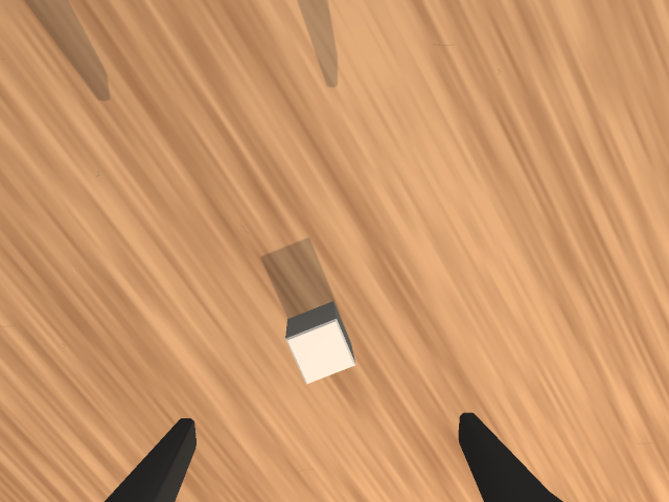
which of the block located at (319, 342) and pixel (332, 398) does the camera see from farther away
Pixel (332, 398)
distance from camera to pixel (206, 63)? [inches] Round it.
Roughly 7 in
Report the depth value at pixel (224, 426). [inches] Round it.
Roughly 9 in
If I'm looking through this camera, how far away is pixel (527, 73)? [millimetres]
Roughly 187 mm
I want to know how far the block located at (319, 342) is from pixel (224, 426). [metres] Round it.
Roughly 0.07 m
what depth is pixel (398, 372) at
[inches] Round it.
Roughly 8 in
